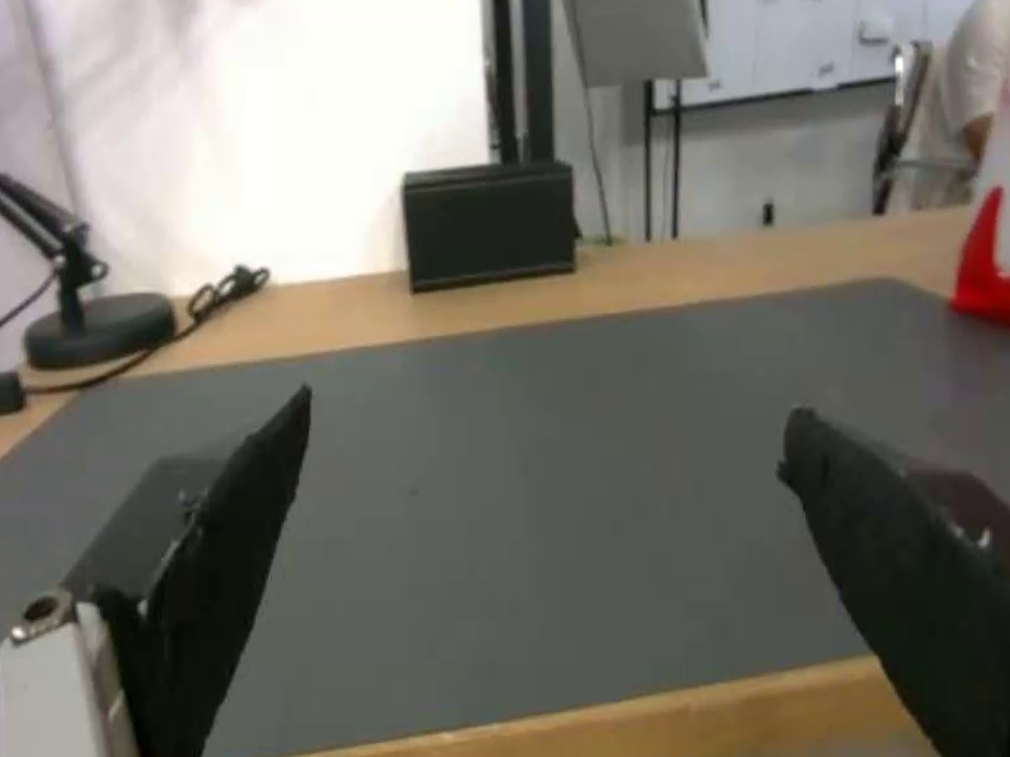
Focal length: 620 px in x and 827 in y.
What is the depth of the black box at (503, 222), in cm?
72.0
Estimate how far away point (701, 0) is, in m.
1.711
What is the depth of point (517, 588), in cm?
30.4
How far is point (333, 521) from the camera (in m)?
0.361
